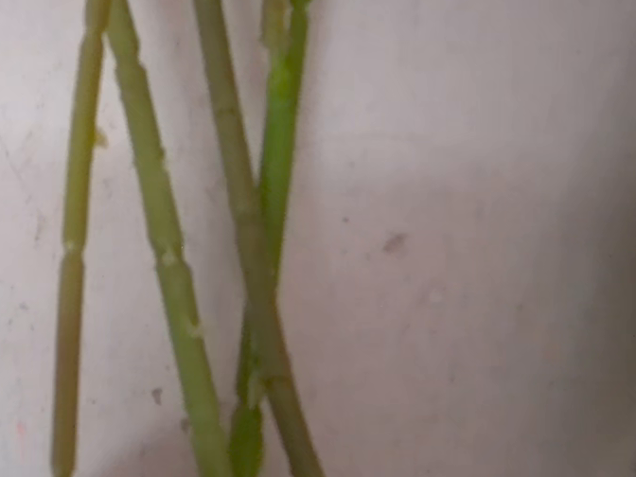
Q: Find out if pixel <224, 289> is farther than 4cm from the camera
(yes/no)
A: Yes.
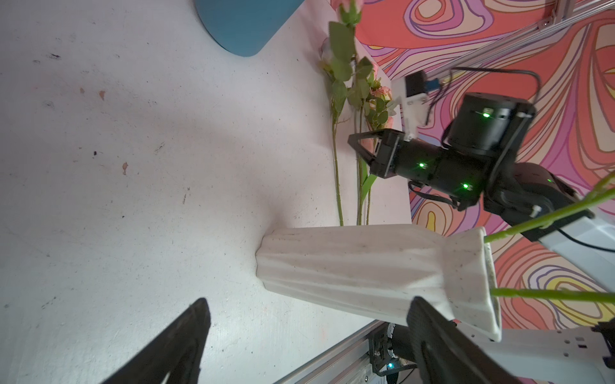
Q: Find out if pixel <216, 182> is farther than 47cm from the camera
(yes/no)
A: No.
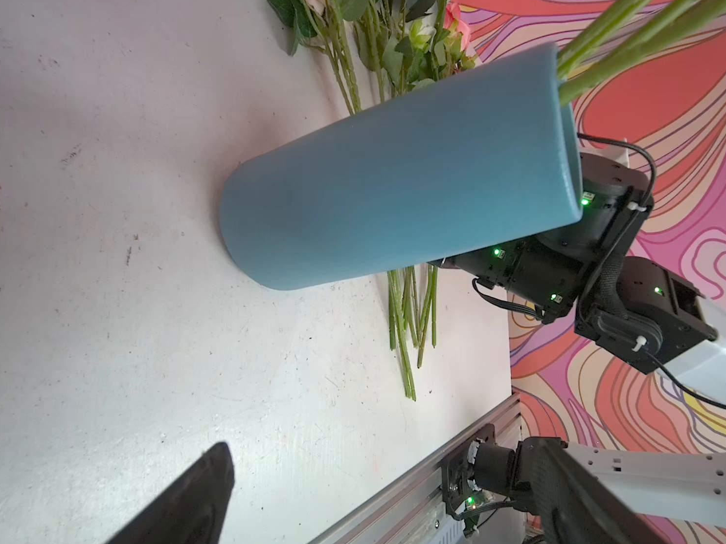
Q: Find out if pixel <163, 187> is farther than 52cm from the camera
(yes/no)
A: No.
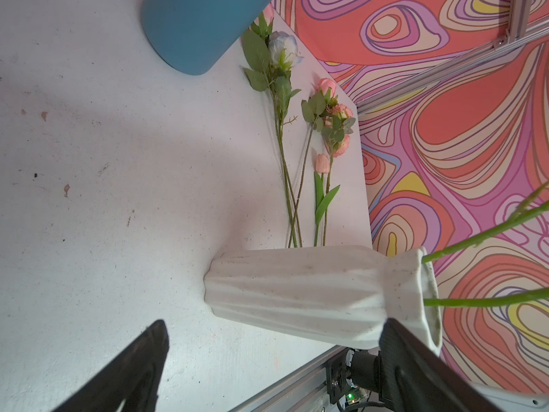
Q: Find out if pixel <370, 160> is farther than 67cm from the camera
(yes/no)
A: Yes.
